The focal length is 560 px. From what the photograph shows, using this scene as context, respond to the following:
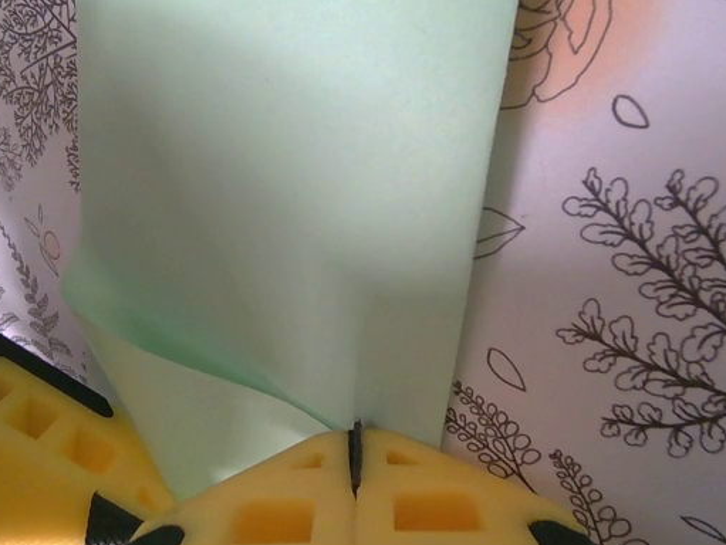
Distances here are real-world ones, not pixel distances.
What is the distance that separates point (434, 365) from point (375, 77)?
0.043 m

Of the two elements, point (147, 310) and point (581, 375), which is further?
point (147, 310)

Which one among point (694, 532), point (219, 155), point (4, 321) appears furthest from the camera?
point (4, 321)

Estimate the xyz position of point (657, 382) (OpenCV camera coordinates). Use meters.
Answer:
(0.036, 0.013, 0.068)

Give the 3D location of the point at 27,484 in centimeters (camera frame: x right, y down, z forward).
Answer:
(-6.1, 3.8, 9.9)

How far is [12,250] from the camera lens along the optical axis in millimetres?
153

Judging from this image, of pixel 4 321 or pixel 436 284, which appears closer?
pixel 436 284

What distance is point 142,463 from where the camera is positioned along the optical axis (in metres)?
0.115

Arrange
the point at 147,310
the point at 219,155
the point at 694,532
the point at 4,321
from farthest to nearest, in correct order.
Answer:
the point at 4,321, the point at 147,310, the point at 219,155, the point at 694,532

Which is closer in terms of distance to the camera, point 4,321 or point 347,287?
point 347,287

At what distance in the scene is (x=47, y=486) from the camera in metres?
0.099

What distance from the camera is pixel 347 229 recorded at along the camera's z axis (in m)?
0.085

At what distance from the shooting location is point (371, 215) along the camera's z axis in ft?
0.268

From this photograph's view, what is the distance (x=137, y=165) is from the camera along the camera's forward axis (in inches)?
4.27

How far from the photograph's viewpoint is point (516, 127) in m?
0.070

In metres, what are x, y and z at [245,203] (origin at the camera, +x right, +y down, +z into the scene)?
(-0.020, -0.012, 0.095)

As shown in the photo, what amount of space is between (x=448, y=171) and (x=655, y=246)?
1.05 inches

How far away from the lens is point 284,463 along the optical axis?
0.079 metres

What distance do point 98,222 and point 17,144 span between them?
4.0 centimetres

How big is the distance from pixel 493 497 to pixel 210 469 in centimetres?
6.4

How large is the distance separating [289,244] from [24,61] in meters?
0.090

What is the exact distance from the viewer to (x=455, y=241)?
77 mm

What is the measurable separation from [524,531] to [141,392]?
0.089 metres
